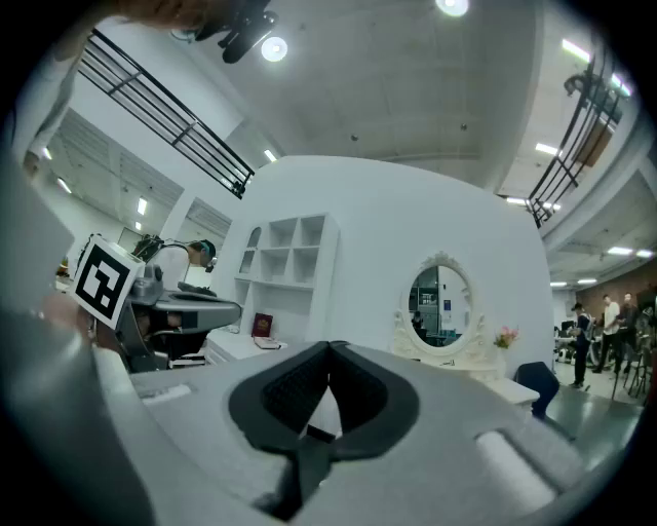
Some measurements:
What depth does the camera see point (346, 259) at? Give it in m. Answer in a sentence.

In this image, the depth of point (346, 259) is roughly 1.35 m.

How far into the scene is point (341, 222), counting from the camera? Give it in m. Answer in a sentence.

From where the picture was taken, point (341, 222) is about 1.52 m away.

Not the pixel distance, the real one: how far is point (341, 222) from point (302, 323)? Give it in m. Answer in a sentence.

In the real scene, point (341, 222) and point (302, 323) are separated by 1.02 m, point to point.

